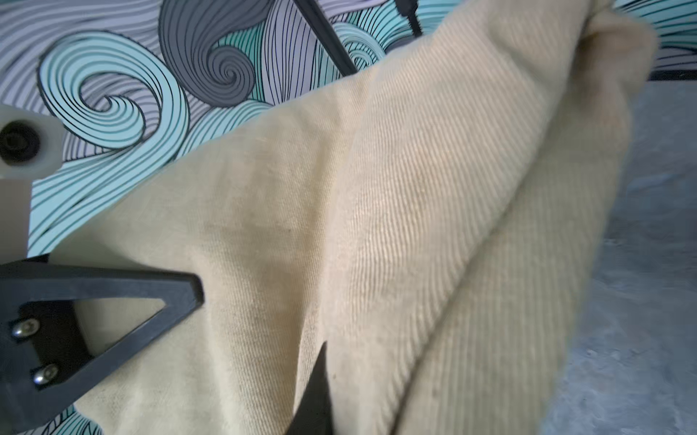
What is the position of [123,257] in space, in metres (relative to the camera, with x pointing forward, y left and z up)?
(0.136, 0.126, -0.022)

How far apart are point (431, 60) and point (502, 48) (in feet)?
0.075

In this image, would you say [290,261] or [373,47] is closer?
[290,261]

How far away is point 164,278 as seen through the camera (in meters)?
0.127

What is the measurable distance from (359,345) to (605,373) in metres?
0.281

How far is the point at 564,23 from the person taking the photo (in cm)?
7.3

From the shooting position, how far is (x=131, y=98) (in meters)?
0.437

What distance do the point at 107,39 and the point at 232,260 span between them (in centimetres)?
52.0

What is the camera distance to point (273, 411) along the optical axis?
0.109 meters

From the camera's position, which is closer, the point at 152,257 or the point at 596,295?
the point at 152,257

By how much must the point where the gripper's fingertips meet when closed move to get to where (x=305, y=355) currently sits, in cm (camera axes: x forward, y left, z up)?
(1.3, 2.0, -0.7)

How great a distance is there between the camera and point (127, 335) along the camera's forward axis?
12.6 centimetres

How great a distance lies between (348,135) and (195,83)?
52.1cm

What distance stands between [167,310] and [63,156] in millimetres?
481

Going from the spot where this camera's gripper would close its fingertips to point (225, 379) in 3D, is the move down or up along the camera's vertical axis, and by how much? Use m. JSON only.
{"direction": "down", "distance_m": 0.022}

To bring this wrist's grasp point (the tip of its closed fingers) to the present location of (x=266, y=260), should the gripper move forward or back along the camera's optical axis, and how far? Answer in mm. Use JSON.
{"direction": "forward", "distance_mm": 40}

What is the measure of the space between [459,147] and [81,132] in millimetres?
593

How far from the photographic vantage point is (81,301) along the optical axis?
0.133 meters

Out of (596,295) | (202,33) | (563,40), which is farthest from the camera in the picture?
(202,33)

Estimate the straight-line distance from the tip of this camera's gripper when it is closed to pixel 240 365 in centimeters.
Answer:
5.7

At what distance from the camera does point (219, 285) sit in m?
0.128

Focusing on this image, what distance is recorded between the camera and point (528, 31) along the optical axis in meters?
0.076

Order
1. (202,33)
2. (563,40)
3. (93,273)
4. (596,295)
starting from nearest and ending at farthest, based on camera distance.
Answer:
(563,40)
(93,273)
(596,295)
(202,33)

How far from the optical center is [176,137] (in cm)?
49.7

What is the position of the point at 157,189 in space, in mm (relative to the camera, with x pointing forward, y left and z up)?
(149, 117, 15)

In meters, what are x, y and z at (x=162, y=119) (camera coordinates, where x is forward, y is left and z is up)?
(0.475, 0.365, 0.176)

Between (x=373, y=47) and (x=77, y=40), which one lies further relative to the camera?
(x=373, y=47)
